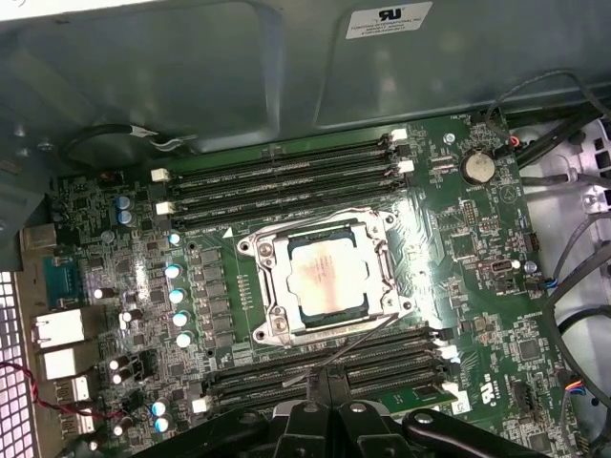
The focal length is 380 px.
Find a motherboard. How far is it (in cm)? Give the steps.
Position in the image: (206, 277)
Edges: (36, 342), (545, 281)
Span in the image = sqrt((545 - 36)^2 + (342 - 281)^2) = 513 px
Actual span: about 29.5 cm
Depth = focal length * actual span / span in the image = 380 * 29.5 / 513 = 21.9 cm
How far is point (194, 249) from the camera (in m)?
0.235
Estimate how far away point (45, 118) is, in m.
0.164
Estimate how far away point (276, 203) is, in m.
0.241
